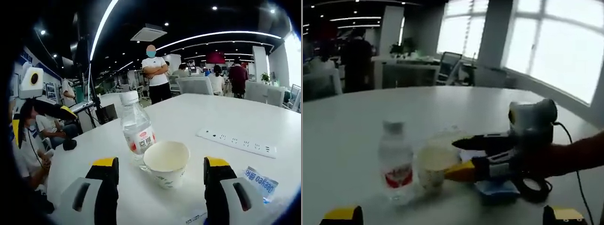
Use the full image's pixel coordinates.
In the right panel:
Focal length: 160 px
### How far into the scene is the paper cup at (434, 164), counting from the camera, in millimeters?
Approx. 284 mm.

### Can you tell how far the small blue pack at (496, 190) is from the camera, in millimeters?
Approx. 301 mm.

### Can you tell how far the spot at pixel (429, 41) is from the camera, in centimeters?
Approx. 449.9 cm.

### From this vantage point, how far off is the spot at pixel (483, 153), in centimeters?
Approx. 41.1 cm.

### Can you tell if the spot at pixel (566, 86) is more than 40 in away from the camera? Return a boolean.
True

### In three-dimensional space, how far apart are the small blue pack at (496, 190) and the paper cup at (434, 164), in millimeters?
Approx. 145 mm.

